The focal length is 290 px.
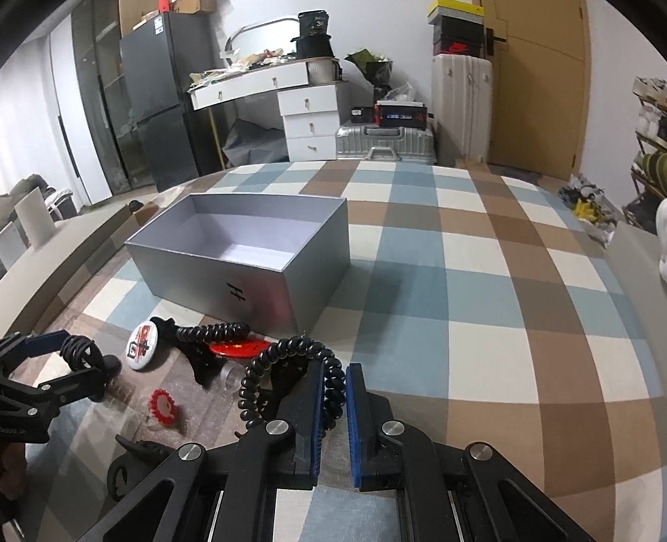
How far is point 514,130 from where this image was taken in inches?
59.19

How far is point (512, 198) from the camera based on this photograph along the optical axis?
0.356 metres

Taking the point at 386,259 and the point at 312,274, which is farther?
the point at 386,259

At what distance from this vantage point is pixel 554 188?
1430mm

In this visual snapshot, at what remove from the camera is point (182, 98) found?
1.466 meters

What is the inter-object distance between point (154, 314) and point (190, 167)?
196.1cm

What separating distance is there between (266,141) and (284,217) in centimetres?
179.1

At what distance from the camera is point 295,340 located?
13.0 cm

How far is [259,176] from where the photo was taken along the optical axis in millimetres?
487

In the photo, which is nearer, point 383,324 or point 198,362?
point 198,362

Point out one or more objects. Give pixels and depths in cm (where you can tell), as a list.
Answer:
- black coil hair tie (291, 379)
- checked bedspread (490, 300): 20.5 cm

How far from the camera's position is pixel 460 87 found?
1110 millimetres

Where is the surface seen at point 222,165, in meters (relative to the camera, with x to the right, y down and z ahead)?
(-0.798, -0.778, 1.857)

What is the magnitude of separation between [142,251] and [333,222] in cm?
16.2

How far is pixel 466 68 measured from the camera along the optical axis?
1034 millimetres

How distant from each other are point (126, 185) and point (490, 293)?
2969 millimetres

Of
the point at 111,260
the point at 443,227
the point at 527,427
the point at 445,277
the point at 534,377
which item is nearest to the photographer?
the point at 527,427

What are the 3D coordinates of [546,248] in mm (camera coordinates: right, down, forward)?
(240, -32, 257)
